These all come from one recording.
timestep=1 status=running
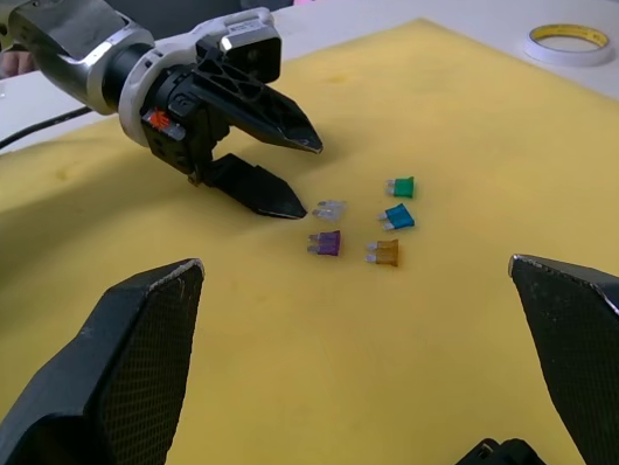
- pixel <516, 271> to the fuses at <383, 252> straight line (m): 0.164
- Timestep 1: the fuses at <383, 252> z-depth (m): 0.267
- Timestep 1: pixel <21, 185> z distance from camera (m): 0.351
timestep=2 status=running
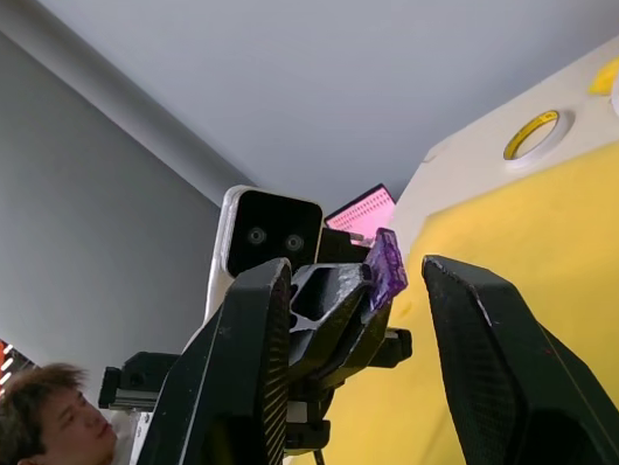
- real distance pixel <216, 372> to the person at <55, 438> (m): 1.030
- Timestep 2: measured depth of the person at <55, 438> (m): 0.892
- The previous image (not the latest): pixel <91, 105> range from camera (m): 0.296
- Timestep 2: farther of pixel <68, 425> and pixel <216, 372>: pixel <68, 425>
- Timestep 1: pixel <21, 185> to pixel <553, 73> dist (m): 0.480
